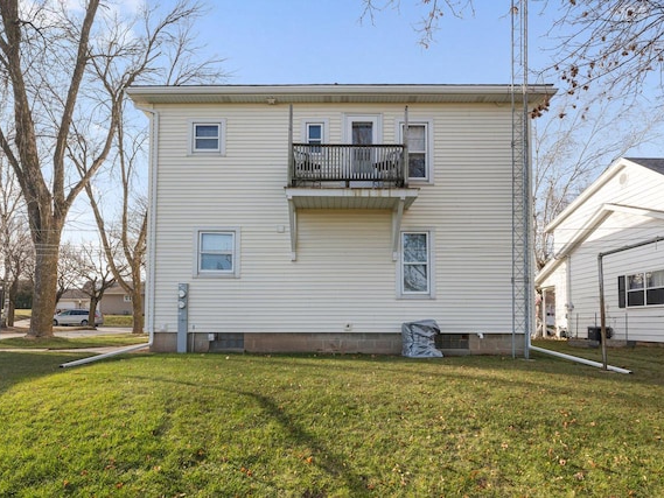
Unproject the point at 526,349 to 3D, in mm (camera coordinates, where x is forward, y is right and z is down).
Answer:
(10500, 4191, 2157)

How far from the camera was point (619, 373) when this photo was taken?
8.58 meters

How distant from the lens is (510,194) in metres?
11.4

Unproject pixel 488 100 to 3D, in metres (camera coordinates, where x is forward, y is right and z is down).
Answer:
(11.37, 3.64, -3.46)

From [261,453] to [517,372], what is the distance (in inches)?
207

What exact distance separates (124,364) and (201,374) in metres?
2.15

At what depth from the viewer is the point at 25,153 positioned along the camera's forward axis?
1524cm

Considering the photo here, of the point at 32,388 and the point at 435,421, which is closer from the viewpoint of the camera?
the point at 435,421

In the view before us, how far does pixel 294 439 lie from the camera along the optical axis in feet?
17.7

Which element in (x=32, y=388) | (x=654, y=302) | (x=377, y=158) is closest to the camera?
(x=32, y=388)

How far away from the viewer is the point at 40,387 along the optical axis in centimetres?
695

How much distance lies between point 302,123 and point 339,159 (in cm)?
158

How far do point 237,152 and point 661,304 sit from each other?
12461mm

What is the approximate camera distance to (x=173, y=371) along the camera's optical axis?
8.18 metres

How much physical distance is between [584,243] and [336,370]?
13.3 meters

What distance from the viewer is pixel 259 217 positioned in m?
11.4

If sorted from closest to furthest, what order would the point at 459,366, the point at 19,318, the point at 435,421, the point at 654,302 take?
the point at 435,421
the point at 459,366
the point at 654,302
the point at 19,318

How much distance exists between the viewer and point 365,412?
6.05 m

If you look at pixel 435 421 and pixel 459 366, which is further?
pixel 459 366

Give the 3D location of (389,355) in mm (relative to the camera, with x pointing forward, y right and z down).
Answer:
(11021, 1292, 2398)

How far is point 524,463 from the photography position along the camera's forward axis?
16.0ft

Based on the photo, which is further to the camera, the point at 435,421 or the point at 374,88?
the point at 374,88

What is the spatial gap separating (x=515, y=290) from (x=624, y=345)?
19.3ft
